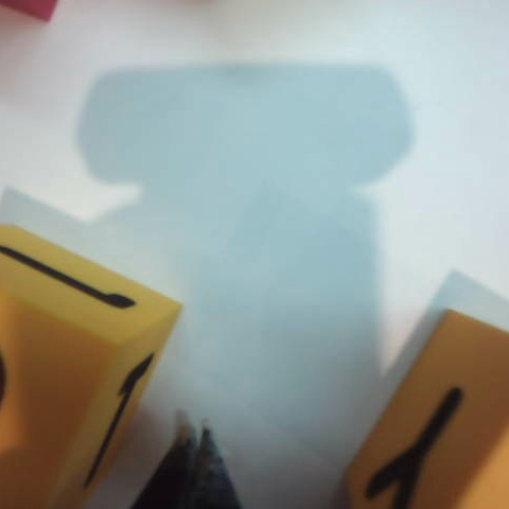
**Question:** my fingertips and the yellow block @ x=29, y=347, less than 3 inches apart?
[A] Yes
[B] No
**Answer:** [A]

